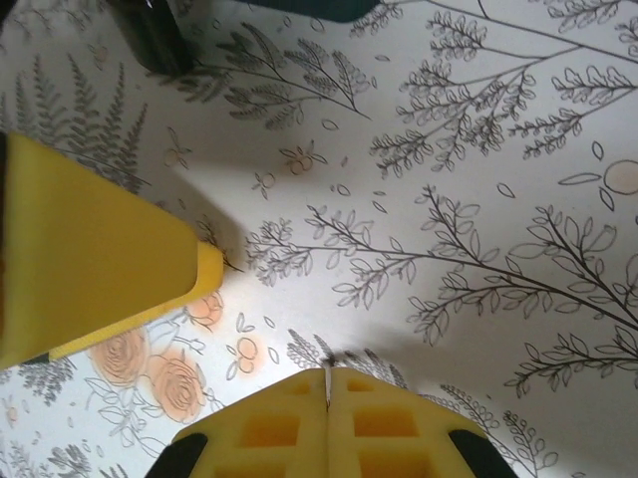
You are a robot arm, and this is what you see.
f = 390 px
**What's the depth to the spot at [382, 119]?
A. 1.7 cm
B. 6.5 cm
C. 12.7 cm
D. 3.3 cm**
C

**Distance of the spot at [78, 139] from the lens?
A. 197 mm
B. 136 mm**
A

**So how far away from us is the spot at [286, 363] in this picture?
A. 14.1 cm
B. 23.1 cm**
A

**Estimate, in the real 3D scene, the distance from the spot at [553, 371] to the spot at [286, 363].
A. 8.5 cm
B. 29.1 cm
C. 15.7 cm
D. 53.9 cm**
A

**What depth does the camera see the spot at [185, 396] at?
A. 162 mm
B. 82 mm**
A

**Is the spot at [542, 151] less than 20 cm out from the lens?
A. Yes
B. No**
A

